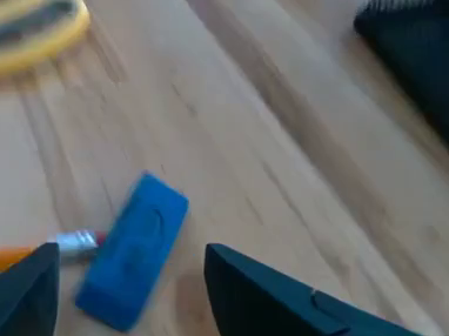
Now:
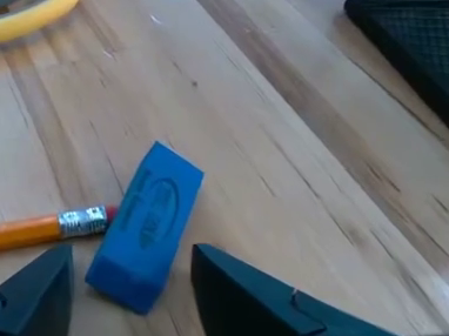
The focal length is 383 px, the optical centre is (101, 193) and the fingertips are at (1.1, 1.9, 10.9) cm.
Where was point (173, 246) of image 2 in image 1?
[155, 272]
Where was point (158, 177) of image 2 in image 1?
[144, 205]
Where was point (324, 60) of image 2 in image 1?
[329, 83]
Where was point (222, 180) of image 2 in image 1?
[212, 209]
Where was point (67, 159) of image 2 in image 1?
[66, 185]
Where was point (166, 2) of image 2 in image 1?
[173, 26]
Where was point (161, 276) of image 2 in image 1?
[142, 300]
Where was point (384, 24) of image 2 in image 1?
[391, 45]
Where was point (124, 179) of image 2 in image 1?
[116, 206]
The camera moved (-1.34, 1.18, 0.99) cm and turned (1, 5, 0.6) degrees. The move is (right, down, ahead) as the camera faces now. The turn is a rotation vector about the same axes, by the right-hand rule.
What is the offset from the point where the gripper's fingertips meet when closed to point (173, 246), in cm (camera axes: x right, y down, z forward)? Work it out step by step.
Same point in image 1: (155, 272)
Lens distortion: small
Without the rotation = (155, 272) rotated by (-1, -5, -0.6) degrees = (122, 278)
Parallax in x = 122 - 173 = -51 px
Pixels from centre = 122 - 101 = 21 px
Depth = (focal length * move right - pixels from centre * move ahead) / parallax = (383 * (-1.34) - 21 * 0.99) / (-51) = (-513.22 - 20.79) / (-51) = -534.01 / (-51) = 10.5 cm
Right of the camera = (x - centre x) * depth / focal length = (173 - 101) * 10.5 / 383 = 2.0 cm
Down from the camera = (y - centre y) * depth / focal length = (246 - 193) * 10.5 / 383 = 1.5 cm
From the fingertips = (right, down, depth) - fingertips = (2.0, 1.5, 10.5) - (1.1, 1.9, 10.9) = (0.9, -0.4, -0.4) cm
Is that point where the fingertips would close? yes
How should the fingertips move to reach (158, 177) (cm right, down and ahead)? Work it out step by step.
Same point in image 1: (144, 205)
Lens distortion: small
Without the rotation = (144, 205) rotated by (-1, -5, -0.6) degrees = (111, 211)
Parallax in x = 111 - 158 = -47 px
Pixels from centre = 111 - 101 = 10 px
Depth = (focal length * move right - pixels from centre * move ahead) / parallax = (383 * (-1.34) - 10 * 0.99) / (-47) = (-513.22 - 9.9) / (-47) = -523.12 / (-47) = 11.1 cm
Right of the camera = (x - centre x) * depth / focal length = (158 - 101) * 11.1 / 383 = 1.7 cm
Down from the camera = (y - centre y) * depth / focal length = (177 - 193) * 11.1 / 383 = -0.5 cm
From the fingertips = (right, down, depth) - fingertips = (1.7, -0.5, 11.1) - (1.1, 1.9, 10.9) = (0.6, -2.4, 0.2) cm
Is that point where the fingertips would close? no
